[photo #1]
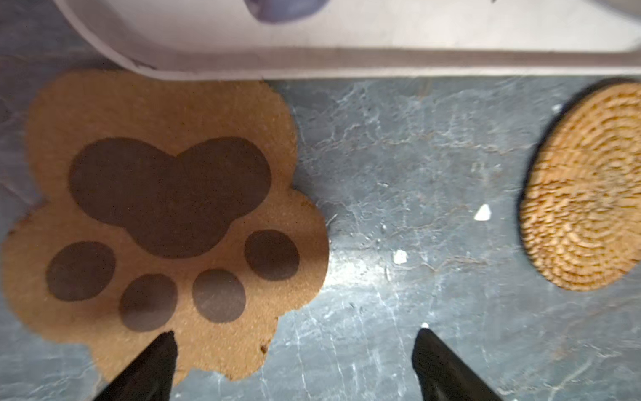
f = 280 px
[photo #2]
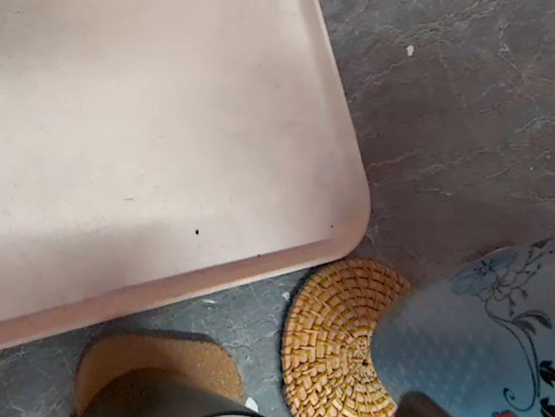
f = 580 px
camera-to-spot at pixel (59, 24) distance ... 0.304 meters
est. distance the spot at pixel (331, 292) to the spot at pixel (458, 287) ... 0.106 meters
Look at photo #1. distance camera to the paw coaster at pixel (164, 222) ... 0.105 meters
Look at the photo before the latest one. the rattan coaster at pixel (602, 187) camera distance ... 0.166 meters
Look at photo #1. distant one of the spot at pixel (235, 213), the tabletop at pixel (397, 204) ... the tabletop at pixel (397, 204)
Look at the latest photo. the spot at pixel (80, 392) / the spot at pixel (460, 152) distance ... 0.286 meters
